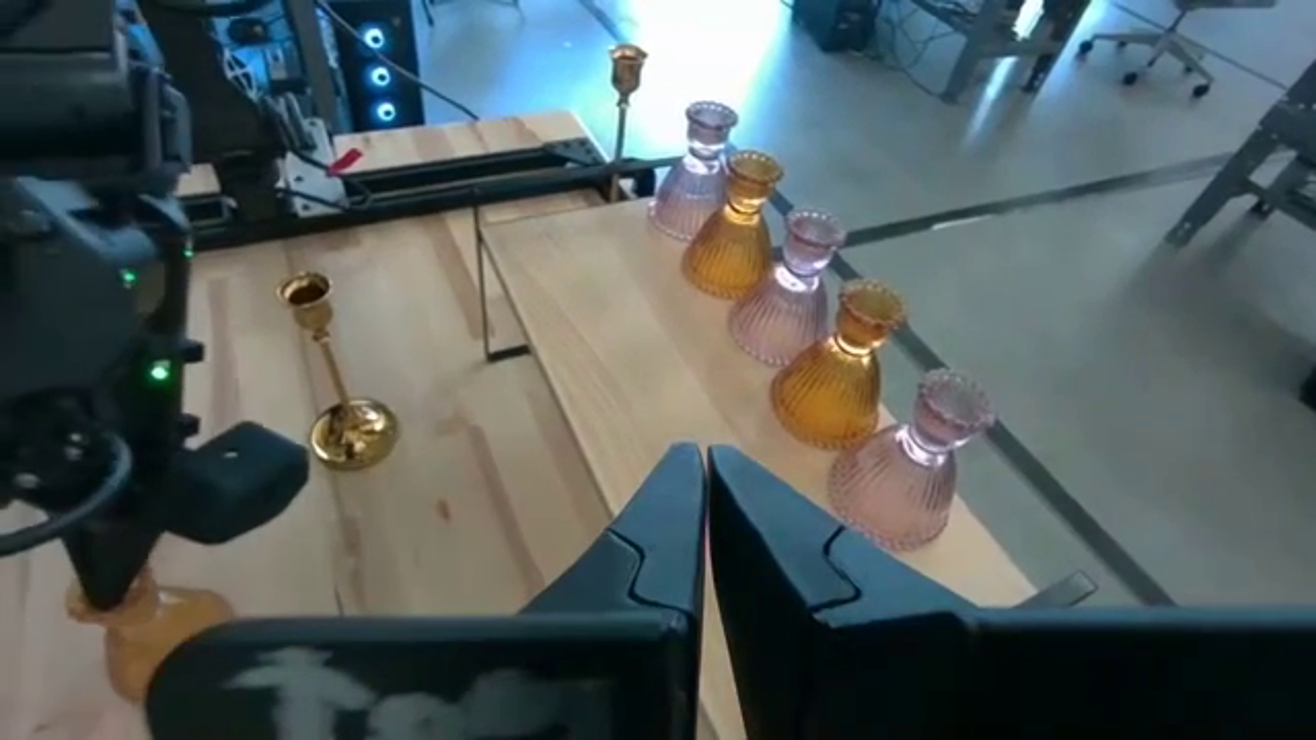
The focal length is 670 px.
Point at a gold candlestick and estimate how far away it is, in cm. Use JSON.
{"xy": [354, 430], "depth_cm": 52.8}
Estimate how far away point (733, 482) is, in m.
0.089
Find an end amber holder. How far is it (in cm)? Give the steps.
Position in the image: (829, 381)
Edges: (813, 445), (855, 282)
Size in pixels = sqrt((855 - 813)**2 + (445 - 282)**2) = 168 px
Real size ~ 10.2 cm
Depth = focal length * real size / size in pixels = 670 * 10.2 / 168 = 40.7 cm
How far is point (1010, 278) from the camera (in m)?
2.224
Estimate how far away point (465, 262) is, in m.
0.697
